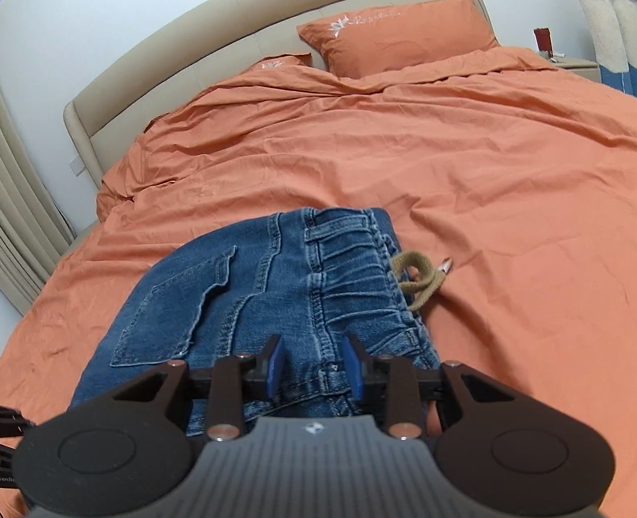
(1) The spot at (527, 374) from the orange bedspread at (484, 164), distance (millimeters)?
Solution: It's about 247 millimeters.
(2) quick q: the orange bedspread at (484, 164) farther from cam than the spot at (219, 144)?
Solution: no
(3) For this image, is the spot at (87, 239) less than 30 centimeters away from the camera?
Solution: no
